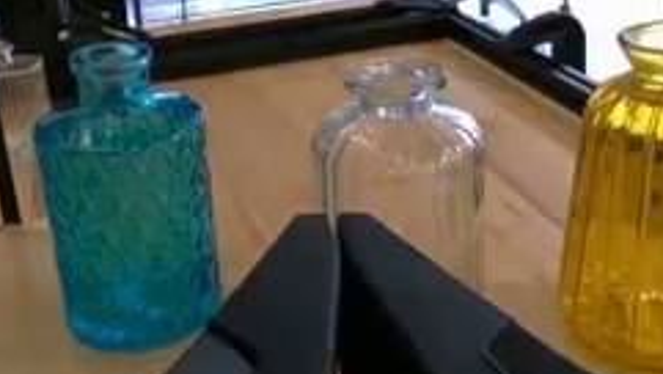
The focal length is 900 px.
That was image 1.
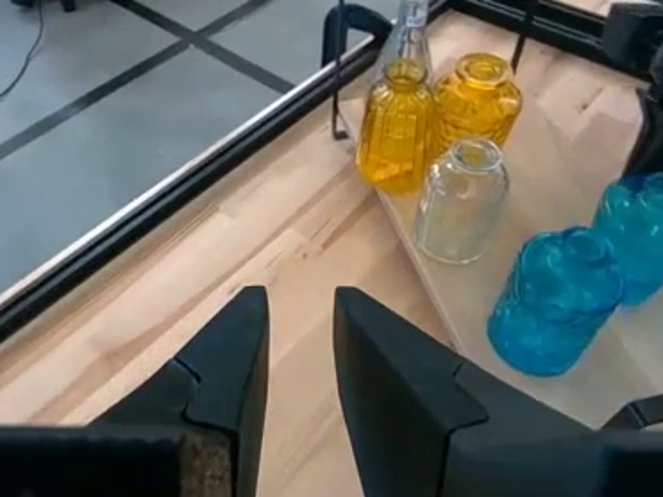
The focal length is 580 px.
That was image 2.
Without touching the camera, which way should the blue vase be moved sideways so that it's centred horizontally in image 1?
Right
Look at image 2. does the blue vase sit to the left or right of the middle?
Right
